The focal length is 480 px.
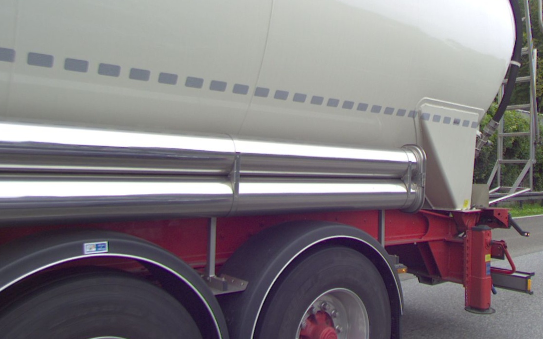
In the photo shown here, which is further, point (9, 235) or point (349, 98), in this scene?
point (349, 98)

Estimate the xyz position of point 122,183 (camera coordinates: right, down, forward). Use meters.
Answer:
(-1.23, 0.11, 4.11)

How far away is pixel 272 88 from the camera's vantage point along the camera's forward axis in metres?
2.52

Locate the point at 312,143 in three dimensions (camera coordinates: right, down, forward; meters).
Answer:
(0.25, -0.15, 2.90)

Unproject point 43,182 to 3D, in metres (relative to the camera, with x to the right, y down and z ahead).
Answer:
(-1.67, 0.09, 3.71)

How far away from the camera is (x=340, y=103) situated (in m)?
2.86

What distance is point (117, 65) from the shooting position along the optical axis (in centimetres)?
206

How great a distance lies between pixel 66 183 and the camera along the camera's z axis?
3.70 metres

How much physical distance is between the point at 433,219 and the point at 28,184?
320cm

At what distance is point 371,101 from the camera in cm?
309

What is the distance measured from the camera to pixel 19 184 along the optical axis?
11.7 feet

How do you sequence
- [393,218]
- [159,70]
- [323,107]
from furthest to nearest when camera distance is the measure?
1. [393,218]
2. [323,107]
3. [159,70]

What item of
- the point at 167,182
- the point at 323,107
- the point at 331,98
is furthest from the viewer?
the point at 167,182

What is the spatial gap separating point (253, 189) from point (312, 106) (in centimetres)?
76

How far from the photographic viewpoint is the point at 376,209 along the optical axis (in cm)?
336

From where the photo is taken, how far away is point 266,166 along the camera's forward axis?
7.99 ft

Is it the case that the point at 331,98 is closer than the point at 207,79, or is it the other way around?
the point at 207,79

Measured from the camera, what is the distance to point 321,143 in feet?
9.68

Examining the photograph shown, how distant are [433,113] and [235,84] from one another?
5.44 ft

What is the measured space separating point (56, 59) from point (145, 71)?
345 mm

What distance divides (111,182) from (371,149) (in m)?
2.03

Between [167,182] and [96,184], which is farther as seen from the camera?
[167,182]

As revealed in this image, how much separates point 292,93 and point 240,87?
0.29 metres
